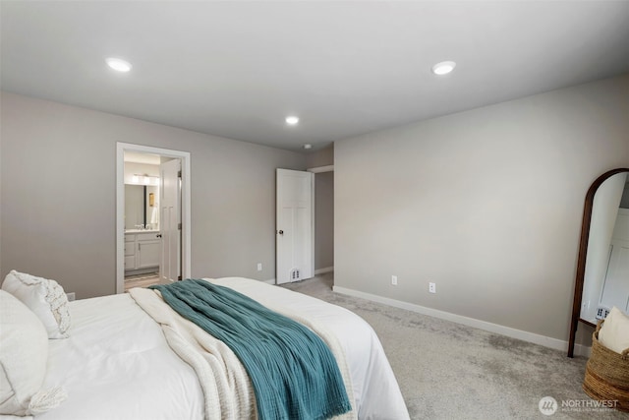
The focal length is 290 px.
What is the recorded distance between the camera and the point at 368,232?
13.6 feet

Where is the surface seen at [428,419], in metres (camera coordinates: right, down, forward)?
(0.69, 1.27, 1.76)

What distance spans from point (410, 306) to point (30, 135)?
453cm

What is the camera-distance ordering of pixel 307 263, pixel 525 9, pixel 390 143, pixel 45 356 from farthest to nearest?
1. pixel 307 263
2. pixel 390 143
3. pixel 525 9
4. pixel 45 356

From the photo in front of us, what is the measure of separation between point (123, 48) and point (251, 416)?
7.69ft

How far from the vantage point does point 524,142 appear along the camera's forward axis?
2.85 metres

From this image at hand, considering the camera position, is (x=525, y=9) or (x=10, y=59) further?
(x=10, y=59)

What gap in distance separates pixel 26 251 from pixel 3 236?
0.21 meters

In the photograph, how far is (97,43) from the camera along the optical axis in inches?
75.6

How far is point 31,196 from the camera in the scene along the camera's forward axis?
2.84 metres

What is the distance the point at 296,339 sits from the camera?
1.39 meters

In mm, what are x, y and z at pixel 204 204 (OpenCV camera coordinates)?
(-1557, -84, 4121)

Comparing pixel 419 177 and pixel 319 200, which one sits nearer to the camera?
pixel 419 177

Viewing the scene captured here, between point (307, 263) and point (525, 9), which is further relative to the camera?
point (307, 263)

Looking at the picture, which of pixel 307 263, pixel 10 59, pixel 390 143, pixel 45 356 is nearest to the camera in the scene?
pixel 45 356

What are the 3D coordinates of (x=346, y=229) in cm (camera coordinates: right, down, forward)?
(49, 30, 443)

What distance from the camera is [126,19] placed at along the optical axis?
1.69 metres

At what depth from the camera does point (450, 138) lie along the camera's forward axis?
132 inches

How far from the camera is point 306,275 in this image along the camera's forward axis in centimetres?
535

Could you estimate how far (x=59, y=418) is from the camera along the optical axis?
2.95 ft

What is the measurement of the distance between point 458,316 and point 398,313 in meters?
0.67

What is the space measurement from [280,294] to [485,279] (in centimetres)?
228

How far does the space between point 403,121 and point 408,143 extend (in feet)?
0.95
